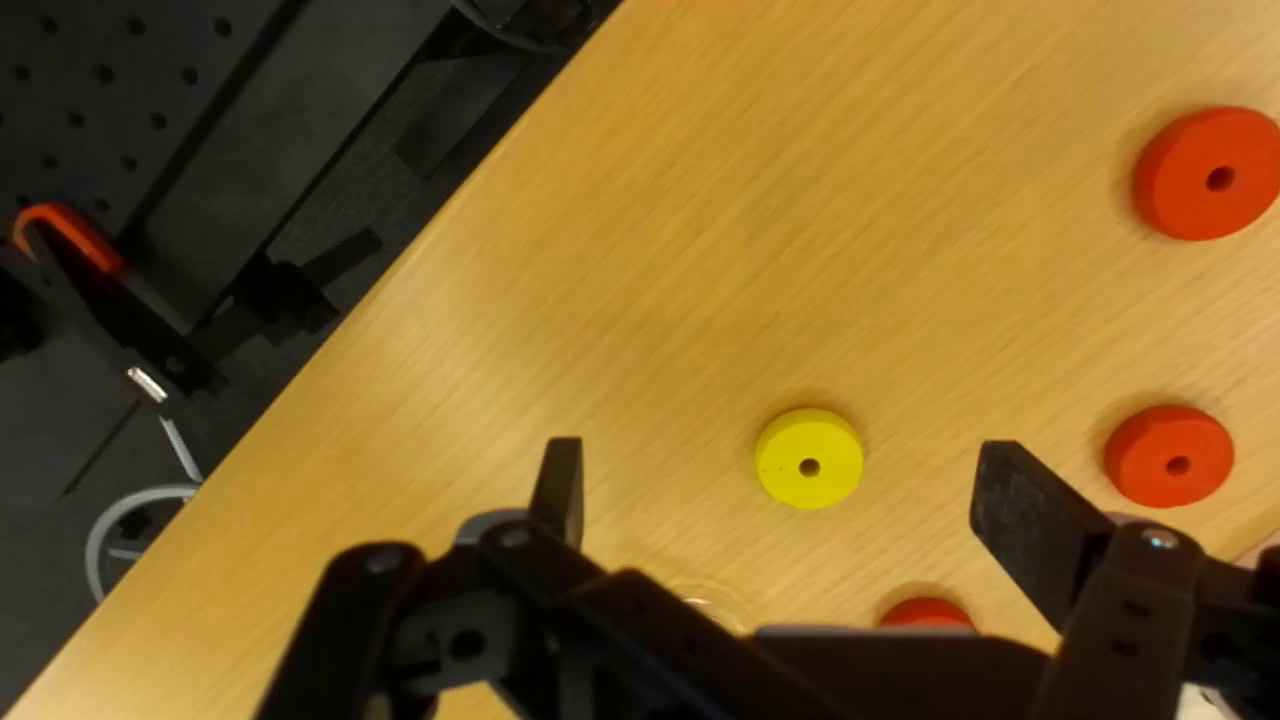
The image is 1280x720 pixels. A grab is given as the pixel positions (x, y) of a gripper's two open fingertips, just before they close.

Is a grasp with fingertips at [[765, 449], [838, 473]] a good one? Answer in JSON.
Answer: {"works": false, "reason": "too_narrow"}

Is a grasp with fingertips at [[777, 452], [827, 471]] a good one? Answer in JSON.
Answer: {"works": false, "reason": "too_narrow"}

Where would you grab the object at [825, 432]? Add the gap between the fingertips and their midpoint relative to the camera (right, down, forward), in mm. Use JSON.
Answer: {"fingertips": [[727, 472], [890, 435]], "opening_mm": 59, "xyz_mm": [59, 32, 262]}

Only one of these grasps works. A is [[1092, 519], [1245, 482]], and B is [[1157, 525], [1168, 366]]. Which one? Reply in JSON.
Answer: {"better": "B", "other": "slips"}

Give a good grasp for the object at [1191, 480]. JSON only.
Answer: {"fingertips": [[1087, 502], [1241, 394]]}

